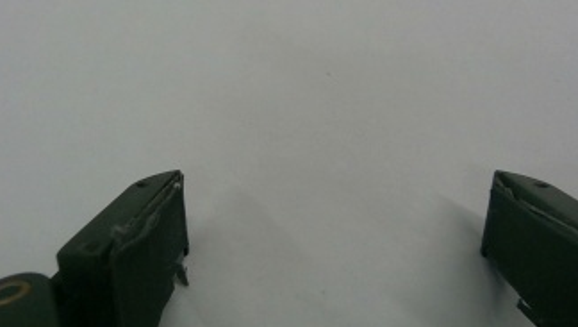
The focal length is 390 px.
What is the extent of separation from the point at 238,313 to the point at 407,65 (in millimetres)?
98

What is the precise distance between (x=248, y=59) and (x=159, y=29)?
38 millimetres

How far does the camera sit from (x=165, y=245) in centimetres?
7.9

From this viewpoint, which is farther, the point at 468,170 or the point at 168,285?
the point at 468,170

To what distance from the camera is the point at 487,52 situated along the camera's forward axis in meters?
0.138

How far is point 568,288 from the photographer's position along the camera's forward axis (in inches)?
2.51

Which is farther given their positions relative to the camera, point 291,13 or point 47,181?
point 291,13

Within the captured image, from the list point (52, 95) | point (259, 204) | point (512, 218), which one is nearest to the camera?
point (512, 218)

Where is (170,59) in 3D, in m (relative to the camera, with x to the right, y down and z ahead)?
(-0.042, -0.037, 0.140)

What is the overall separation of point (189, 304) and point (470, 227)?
0.256 ft

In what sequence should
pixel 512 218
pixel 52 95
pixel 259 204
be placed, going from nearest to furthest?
pixel 512 218
pixel 259 204
pixel 52 95

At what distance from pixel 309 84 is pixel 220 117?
0.032 meters

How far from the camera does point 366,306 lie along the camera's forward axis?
0.318 ft

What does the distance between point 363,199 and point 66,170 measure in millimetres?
89

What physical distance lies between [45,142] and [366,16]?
0.119 metres

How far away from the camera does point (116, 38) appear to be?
5.73 inches

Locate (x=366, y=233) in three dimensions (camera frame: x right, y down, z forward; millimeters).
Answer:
(22, 19, 106)

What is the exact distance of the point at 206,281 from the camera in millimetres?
101

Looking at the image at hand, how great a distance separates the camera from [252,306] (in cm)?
9.8

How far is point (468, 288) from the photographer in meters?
0.098

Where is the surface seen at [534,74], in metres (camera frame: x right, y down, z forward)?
(0.086, -0.031, 0.132)

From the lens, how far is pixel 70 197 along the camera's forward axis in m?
0.114

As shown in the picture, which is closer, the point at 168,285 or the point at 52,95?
the point at 168,285
